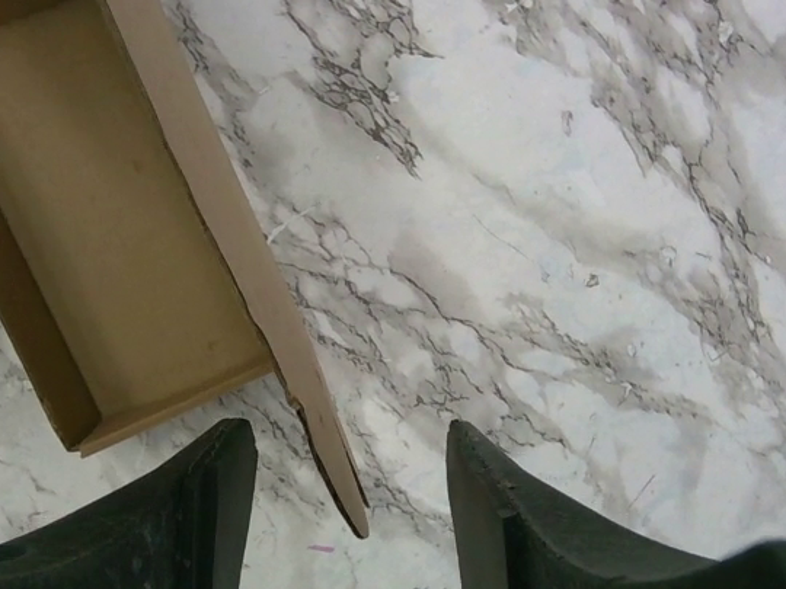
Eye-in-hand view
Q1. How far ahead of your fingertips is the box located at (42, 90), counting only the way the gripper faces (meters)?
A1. Estimated 0.174 m.

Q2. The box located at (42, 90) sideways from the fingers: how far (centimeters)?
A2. Probably 13.3 cm left.

